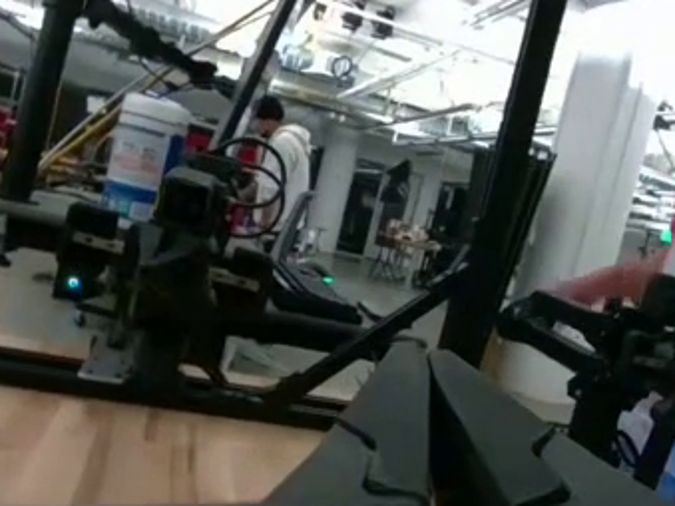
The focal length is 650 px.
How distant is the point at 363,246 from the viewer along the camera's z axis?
4.970 m

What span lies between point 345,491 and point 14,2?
5.554 metres

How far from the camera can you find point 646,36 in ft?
13.247

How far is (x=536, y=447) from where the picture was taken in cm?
6.9

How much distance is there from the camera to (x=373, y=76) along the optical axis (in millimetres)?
5095

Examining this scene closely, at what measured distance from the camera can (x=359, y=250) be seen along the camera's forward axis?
4967 millimetres

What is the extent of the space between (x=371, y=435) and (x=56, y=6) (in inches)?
48.18

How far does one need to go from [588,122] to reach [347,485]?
14.655 ft

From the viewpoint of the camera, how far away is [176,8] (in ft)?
16.560

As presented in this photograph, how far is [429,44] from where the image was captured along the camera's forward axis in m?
5.050

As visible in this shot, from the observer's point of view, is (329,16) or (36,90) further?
(329,16)

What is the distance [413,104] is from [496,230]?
444.7 cm

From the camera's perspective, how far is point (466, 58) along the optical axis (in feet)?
16.521

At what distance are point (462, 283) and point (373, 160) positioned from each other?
4.235 metres

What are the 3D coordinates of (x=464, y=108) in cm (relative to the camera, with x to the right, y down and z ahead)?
(100.4, -113.0, 502.8)

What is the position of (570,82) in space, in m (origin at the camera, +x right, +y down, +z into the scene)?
(1.552, -1.132, 4.216)

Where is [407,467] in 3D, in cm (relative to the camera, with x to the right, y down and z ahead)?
(0.7, 2.2, 6.6)

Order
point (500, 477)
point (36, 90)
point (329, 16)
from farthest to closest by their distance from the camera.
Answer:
1. point (329, 16)
2. point (36, 90)
3. point (500, 477)

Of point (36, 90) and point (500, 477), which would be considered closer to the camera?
point (500, 477)

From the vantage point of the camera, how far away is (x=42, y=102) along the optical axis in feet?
3.740

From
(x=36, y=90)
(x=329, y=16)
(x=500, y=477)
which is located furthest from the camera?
(x=329, y=16)

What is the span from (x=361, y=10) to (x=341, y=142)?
3.414ft
